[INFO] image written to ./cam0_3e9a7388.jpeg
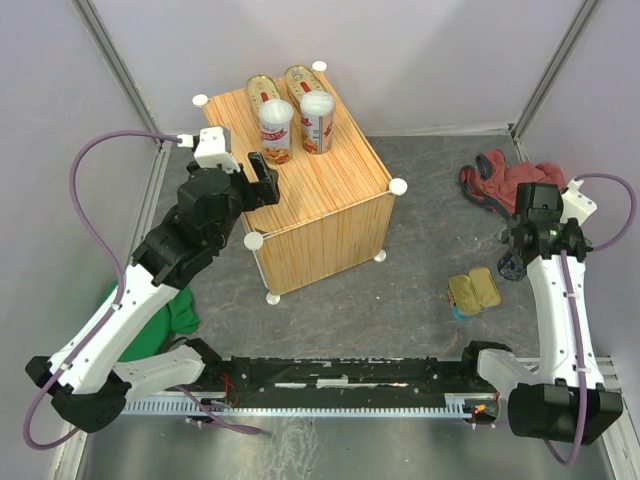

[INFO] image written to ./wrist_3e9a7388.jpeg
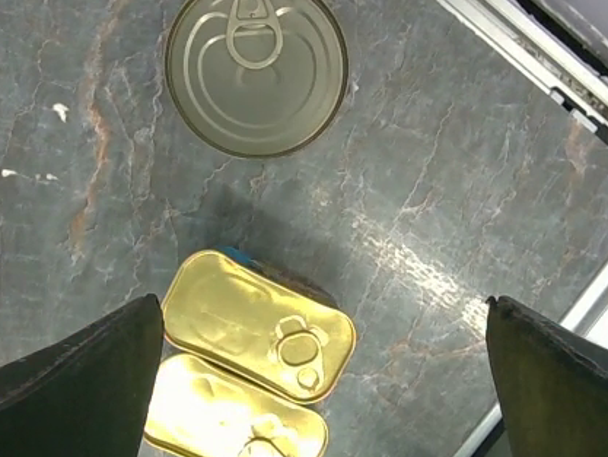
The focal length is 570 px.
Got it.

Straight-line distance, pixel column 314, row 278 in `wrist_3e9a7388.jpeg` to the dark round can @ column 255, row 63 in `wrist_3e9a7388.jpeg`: 15 centimetres.
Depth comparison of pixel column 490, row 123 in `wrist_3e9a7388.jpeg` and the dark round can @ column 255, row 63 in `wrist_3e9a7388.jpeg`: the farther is pixel column 490, row 123 in `wrist_3e9a7388.jpeg`.
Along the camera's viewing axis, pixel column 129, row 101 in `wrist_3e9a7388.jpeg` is 34 centimetres out.
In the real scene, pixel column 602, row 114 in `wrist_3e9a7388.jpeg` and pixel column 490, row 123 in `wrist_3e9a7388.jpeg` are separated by 11 centimetres, point to point.
